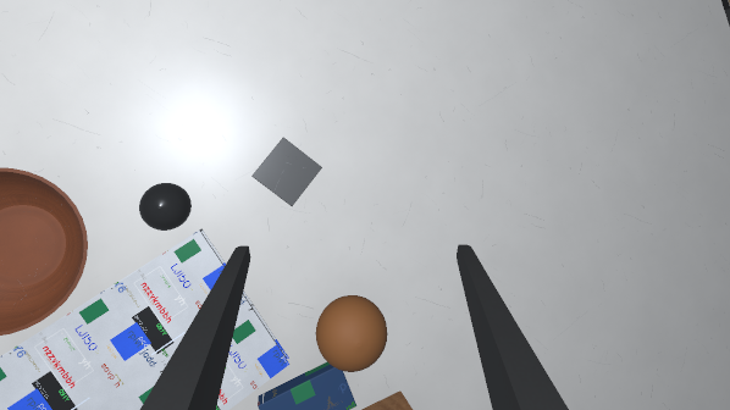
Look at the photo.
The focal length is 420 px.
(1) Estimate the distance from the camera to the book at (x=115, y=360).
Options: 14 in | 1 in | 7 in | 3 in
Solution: 14 in
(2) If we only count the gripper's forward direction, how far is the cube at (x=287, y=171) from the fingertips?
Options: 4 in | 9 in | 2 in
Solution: 9 in
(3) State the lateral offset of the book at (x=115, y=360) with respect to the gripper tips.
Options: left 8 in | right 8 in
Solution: left 8 in
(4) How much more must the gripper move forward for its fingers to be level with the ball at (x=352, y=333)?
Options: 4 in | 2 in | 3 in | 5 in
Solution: 5 in
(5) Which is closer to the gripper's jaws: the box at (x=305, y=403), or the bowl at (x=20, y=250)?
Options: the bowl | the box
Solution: the box
